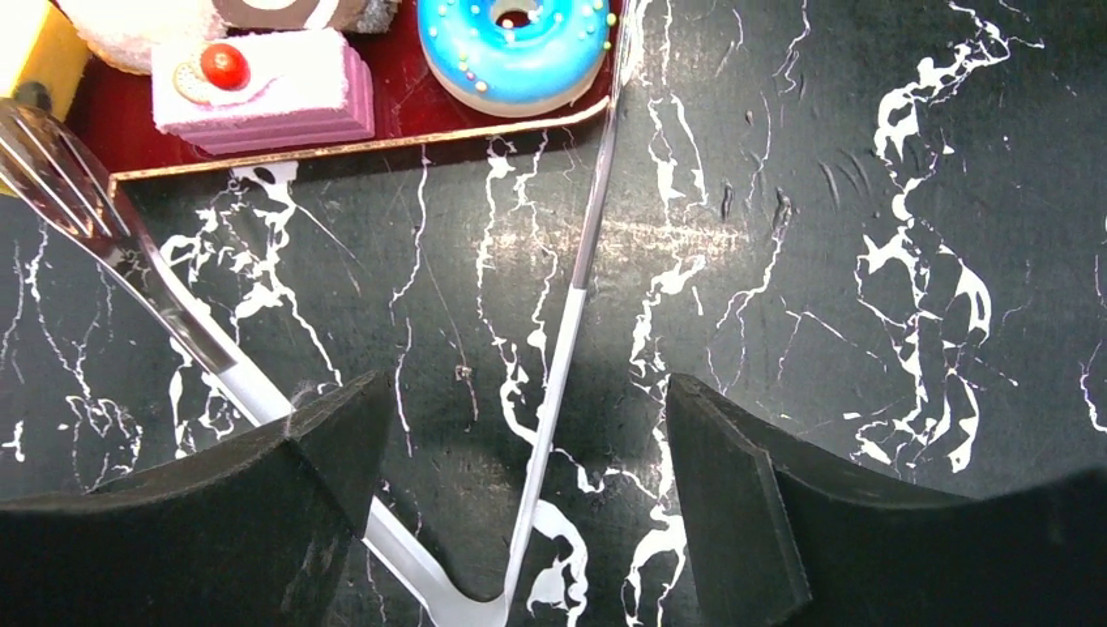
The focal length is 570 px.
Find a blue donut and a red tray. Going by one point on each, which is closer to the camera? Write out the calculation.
Blue donut: at (517, 71), depth ≈ 18.8 cm
Red tray: at (420, 114), depth ≈ 21.9 cm
Depths: 18.8 < 21.9
Closer: blue donut
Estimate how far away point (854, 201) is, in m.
0.218
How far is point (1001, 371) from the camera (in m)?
0.216
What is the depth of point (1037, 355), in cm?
21.5
